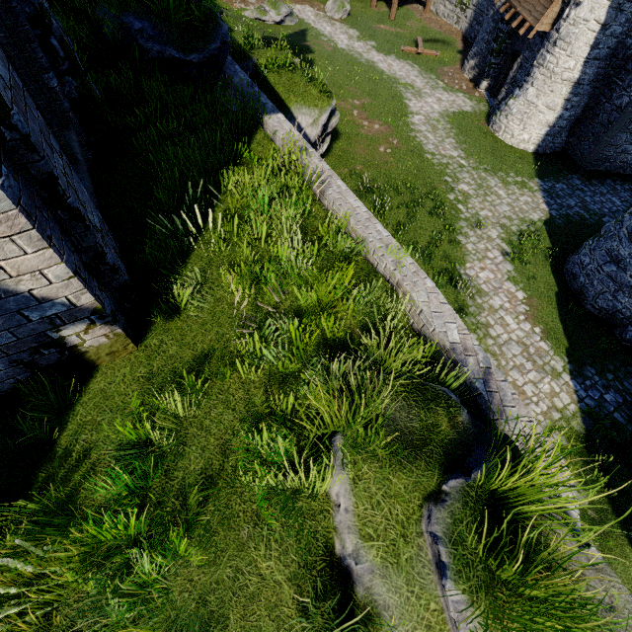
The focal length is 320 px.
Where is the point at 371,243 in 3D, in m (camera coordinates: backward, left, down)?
(-5.81, -1.03, -1.33)

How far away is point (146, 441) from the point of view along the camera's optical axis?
3.62m

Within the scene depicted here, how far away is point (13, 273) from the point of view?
259cm

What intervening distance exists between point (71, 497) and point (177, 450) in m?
1.03

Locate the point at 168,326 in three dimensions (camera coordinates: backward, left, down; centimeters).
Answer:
(-442, 207, 15)

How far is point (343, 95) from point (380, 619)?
23803 mm

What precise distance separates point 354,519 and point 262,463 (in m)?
1.16

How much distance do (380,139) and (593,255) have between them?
37.7ft

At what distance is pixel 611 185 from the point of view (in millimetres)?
16906

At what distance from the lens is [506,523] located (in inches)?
108

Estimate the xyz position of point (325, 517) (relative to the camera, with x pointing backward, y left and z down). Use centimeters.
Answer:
(-330, -10, 211)

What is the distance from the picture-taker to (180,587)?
9.76 feet

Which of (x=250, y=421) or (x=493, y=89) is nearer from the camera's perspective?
(x=250, y=421)

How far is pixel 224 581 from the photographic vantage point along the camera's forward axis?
303 centimetres

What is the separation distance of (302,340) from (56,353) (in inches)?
113

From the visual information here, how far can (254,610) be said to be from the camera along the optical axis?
293cm

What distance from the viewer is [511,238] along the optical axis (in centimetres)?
1376

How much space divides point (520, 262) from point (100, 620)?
15312mm

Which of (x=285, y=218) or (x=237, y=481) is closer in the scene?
(x=237, y=481)

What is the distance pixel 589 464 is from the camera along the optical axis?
860 cm

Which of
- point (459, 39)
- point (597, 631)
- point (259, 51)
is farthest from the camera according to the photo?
point (459, 39)

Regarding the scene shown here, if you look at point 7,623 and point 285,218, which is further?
point 285,218

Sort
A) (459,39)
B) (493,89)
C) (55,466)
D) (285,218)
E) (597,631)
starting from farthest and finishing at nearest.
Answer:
(459,39)
(493,89)
(285,218)
(55,466)
(597,631)
